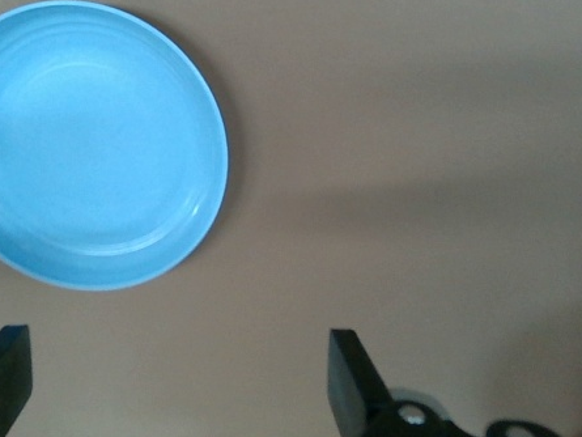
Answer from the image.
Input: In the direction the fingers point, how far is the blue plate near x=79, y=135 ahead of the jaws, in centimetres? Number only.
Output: 19.3
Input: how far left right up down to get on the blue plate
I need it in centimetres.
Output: left 8.3; up 5.2
